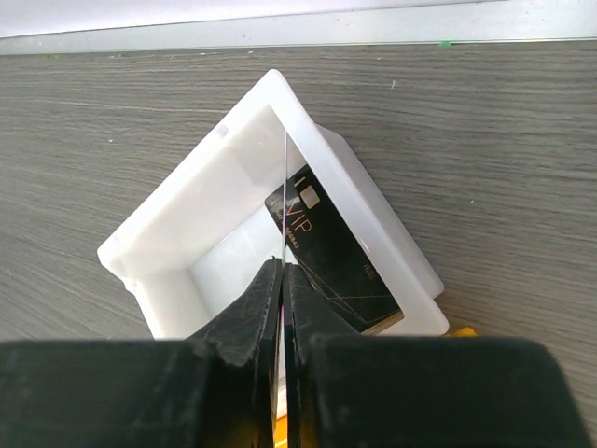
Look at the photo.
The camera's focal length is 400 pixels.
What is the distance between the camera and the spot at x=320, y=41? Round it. Approx. 10 inches.
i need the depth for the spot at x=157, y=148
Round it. Approx. 12 inches.
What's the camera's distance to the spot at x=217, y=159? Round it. Approx. 7 inches.
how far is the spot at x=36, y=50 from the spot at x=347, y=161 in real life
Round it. Approx. 15 inches.
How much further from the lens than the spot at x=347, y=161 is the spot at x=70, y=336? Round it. Approx. 6 inches.
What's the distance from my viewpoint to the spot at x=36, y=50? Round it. Approx. 16 inches.
